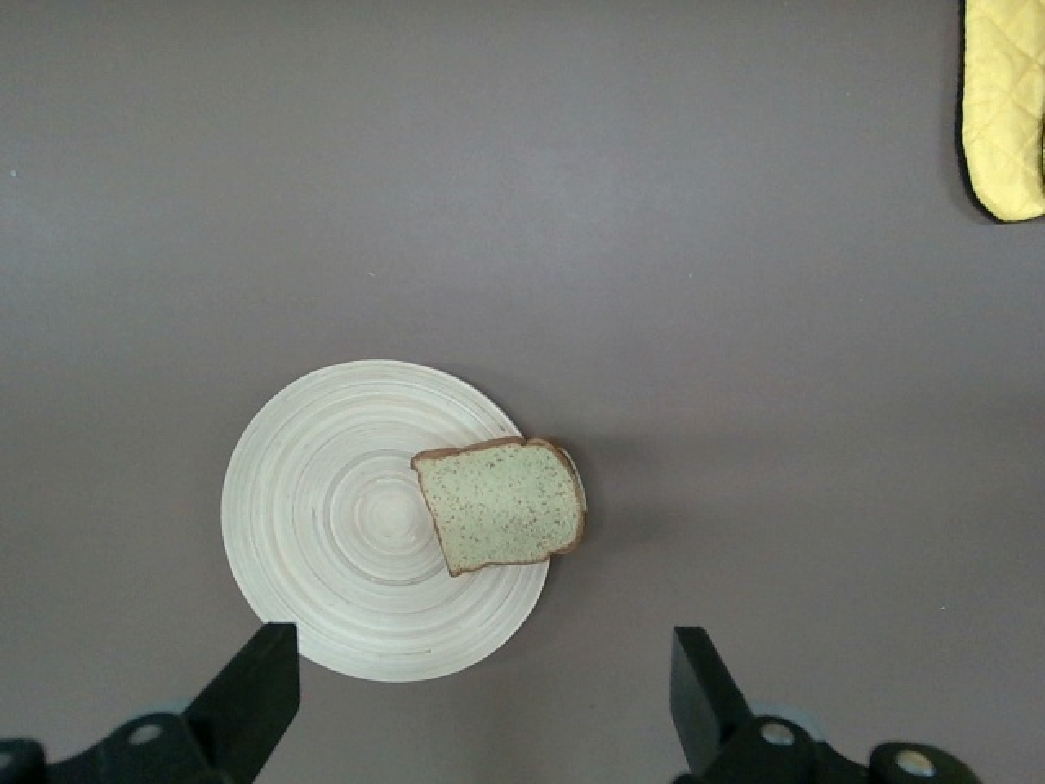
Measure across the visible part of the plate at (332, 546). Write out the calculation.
Physical size ≈ 30.3 cm
Edges: (344, 365), (413, 679)
Size in the image = √((413 - 344)² + (679 - 365)²) = 321 px
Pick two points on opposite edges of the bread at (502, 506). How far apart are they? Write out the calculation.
Physical size ≈ 11.0 cm
Edges: (491, 441), (512, 564)
Size in the image = √((512 - 491)² + (564 - 441)²) = 125 px
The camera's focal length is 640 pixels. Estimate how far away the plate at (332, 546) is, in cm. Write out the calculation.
Depth = focal length · physical size / size in the image = 640 · 30.3 / 321 = 60.4 cm
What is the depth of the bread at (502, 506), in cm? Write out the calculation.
Depth = focal length · physical size / size in the image = 640 · 11.0 / 125 = 56.3 cm
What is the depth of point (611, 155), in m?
0.53
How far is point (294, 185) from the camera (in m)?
0.55
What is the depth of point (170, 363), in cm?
58.9
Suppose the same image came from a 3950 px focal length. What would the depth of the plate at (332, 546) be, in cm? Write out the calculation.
Depth = focal length · physical size / size in the image = 3950 · 30.3 / 321 = 372.9 cm
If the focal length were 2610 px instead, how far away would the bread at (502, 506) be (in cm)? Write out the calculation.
Depth = focal length · physical size / size in the image = 2610 · 11.0 / 125 = 229.7 cm
